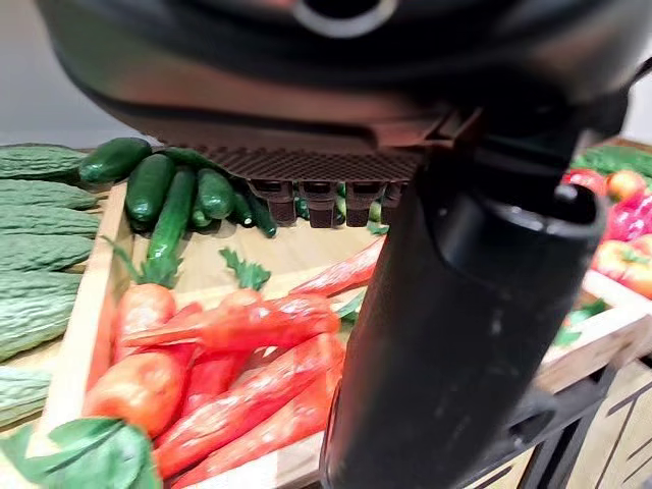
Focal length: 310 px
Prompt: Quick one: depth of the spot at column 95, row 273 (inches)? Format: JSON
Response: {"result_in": 9.0}

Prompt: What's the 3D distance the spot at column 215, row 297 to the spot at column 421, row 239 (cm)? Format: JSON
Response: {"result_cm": 26.4}

